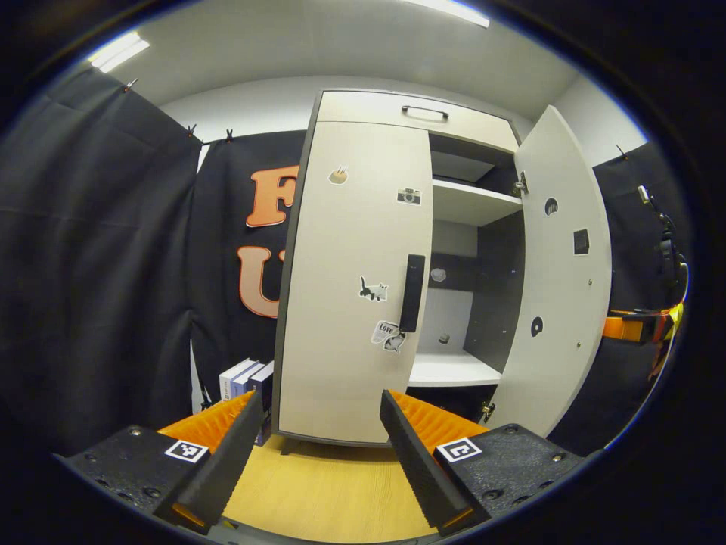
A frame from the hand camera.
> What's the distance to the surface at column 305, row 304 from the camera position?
0.431 m
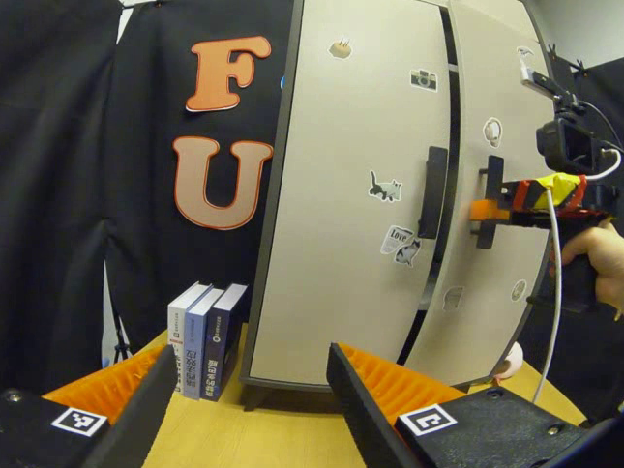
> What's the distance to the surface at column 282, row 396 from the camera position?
0.610 m
